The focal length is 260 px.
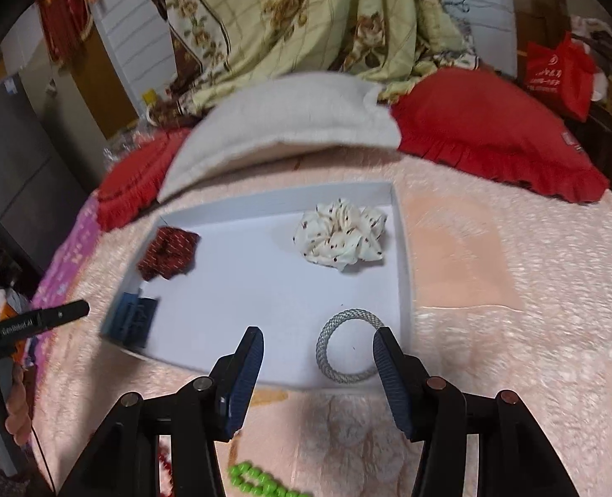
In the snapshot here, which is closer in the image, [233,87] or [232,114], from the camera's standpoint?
[232,114]

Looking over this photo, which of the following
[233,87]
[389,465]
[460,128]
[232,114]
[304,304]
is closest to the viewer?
[389,465]

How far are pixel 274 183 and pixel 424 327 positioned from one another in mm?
283

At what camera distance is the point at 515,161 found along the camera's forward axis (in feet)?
0.805

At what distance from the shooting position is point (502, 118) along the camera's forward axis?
0.251m

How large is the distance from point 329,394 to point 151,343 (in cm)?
20.3

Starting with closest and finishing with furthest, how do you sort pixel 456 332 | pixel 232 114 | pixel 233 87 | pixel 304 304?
pixel 456 332 < pixel 304 304 < pixel 232 114 < pixel 233 87

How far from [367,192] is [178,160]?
345 millimetres

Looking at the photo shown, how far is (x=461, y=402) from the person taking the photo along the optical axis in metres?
0.057

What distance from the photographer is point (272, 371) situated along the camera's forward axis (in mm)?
189

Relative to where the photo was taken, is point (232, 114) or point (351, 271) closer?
point (351, 271)

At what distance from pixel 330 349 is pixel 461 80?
47.1 cm

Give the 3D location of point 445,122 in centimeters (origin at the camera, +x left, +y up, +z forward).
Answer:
(-20.0, 18.8, 30.6)

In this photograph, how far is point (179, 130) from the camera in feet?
1.882

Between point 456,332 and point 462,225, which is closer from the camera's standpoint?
point 456,332

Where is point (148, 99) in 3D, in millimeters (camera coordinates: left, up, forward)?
(741, 718, 901)

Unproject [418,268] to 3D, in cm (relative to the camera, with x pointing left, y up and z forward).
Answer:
(-10.1, -1.7, 21.6)

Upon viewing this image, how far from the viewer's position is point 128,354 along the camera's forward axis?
0.236 m

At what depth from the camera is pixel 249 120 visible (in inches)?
13.72

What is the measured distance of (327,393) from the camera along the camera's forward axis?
0.168 metres

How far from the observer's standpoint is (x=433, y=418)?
0.056 meters

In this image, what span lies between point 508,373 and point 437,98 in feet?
1.277

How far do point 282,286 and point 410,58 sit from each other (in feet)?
2.782
